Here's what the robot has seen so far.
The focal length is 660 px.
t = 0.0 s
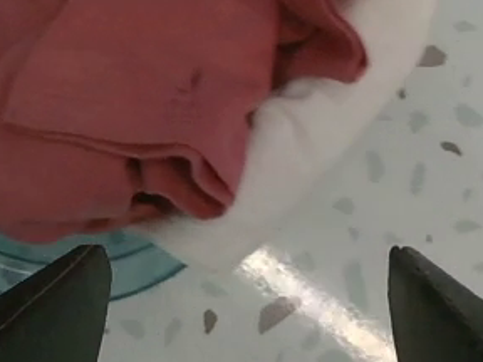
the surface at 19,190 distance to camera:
23 centimeters
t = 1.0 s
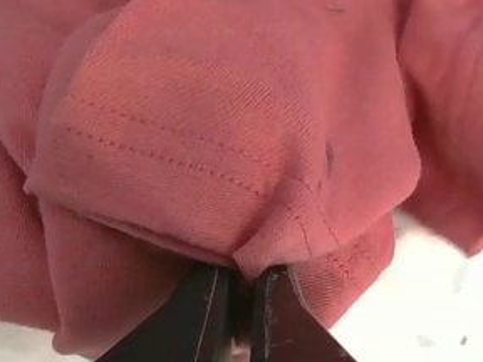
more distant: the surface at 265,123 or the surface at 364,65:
the surface at 364,65
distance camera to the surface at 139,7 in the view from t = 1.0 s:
14 centimeters
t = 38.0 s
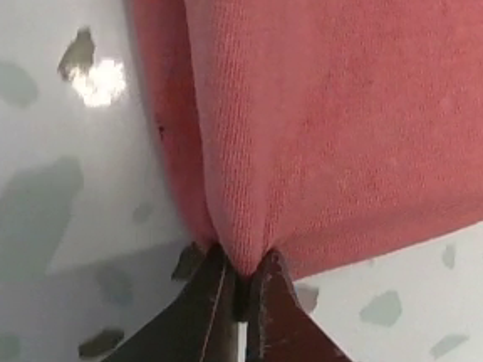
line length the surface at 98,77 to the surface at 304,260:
6 centimeters
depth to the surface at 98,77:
13 centimeters
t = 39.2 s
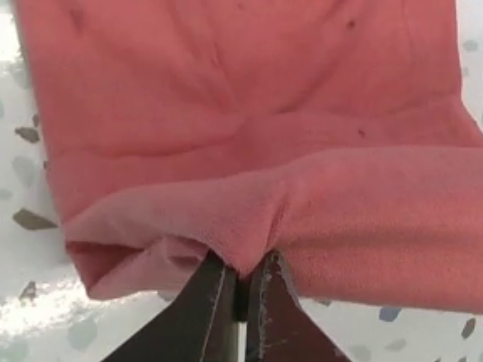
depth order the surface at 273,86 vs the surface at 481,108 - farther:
the surface at 481,108
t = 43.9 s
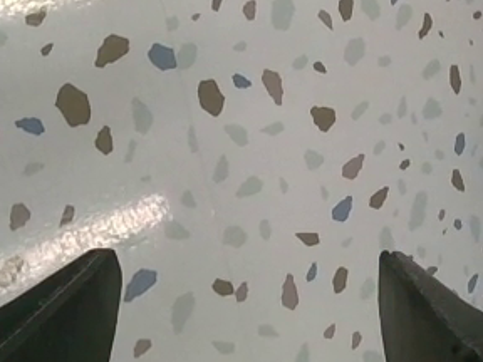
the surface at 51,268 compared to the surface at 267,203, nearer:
the surface at 51,268
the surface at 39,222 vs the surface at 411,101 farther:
the surface at 411,101
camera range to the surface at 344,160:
39 centimeters
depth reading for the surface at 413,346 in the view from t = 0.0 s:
12 centimeters
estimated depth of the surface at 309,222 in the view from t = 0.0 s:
35 centimeters
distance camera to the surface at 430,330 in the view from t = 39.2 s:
38 centimeters
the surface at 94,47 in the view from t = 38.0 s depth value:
13 centimeters
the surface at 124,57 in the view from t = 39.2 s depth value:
29 centimeters
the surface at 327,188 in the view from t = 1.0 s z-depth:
15 centimeters
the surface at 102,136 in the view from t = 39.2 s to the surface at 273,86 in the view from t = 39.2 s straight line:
9 centimeters
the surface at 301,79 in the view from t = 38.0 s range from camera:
14 centimeters
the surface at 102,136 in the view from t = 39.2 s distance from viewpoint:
29 centimeters
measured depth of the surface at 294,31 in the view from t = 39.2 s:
32 centimeters
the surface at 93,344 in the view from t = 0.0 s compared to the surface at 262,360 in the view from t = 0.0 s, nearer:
the surface at 93,344 in the view from t = 0.0 s
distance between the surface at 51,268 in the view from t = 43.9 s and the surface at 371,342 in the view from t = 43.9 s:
21 centimeters
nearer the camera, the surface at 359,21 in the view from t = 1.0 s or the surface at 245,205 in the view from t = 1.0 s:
the surface at 245,205 in the view from t = 1.0 s
